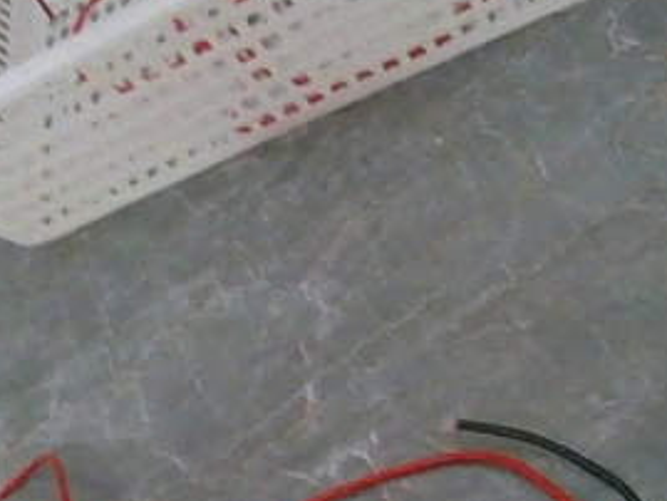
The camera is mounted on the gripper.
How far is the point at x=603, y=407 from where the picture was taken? About 28.9 centimeters.
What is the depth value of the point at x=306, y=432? About 32.5 centimeters.
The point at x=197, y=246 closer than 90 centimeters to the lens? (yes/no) Yes.
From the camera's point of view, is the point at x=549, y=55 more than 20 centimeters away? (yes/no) Yes.
